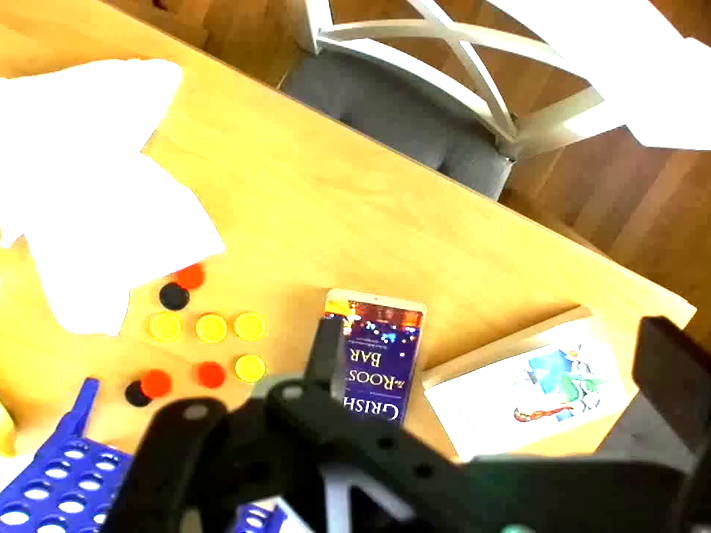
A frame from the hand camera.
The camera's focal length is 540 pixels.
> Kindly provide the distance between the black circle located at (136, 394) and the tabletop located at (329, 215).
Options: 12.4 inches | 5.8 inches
12.4 inches
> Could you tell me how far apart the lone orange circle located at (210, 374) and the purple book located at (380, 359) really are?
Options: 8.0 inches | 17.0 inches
8.0 inches
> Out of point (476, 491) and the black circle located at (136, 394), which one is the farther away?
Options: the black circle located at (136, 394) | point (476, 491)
the black circle located at (136, 394)
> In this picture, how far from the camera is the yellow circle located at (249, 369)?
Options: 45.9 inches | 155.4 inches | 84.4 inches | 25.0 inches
25.0 inches
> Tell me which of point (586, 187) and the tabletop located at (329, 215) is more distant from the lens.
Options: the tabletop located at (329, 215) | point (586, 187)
point (586, 187)
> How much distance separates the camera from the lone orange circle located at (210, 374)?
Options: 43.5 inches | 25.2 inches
25.2 inches
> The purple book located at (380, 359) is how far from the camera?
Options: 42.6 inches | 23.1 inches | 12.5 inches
23.1 inches
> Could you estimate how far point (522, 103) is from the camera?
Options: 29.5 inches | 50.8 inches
50.8 inches
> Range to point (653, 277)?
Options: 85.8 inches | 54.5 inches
54.5 inches
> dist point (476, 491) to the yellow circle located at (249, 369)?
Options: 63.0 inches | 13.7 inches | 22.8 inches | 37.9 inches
22.8 inches
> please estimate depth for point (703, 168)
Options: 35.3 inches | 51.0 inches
51.0 inches
